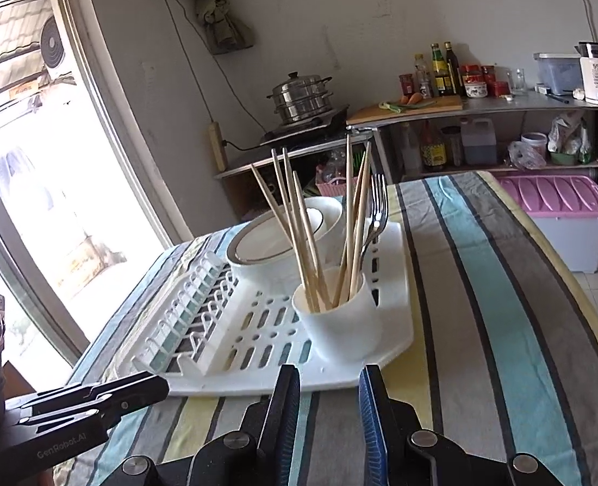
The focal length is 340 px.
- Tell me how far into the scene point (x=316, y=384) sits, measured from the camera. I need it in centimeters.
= 26.2
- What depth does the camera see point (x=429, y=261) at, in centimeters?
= 38.2
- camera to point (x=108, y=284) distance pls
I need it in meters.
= 2.994
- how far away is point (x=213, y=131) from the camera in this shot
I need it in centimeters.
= 142.3
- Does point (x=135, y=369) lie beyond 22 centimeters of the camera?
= Yes.
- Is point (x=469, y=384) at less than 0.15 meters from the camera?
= No.
